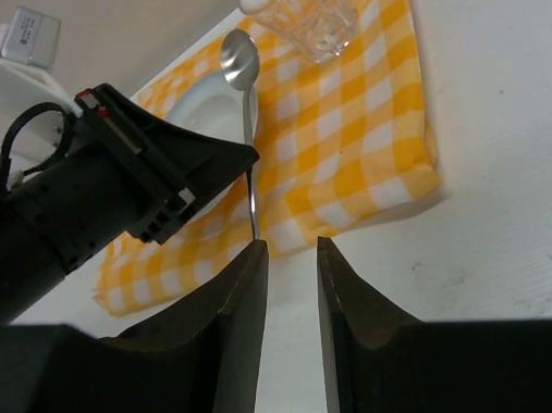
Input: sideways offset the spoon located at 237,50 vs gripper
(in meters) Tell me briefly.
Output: Something like 0.051 m to the left.
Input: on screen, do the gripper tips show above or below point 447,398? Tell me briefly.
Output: The gripper tips appear above point 447,398 in the picture.
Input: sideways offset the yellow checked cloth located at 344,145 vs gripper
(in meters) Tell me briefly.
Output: Something like 0.036 m to the right.
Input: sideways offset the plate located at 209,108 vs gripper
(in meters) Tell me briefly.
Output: Something like 0.102 m to the left.
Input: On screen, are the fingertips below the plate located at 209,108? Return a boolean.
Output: True.
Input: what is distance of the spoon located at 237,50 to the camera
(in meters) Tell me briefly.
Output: Approximately 0.354 m.
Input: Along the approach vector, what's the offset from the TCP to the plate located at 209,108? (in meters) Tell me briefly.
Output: 0.300 m or so.
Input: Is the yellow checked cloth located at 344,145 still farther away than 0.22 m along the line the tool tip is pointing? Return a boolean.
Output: False
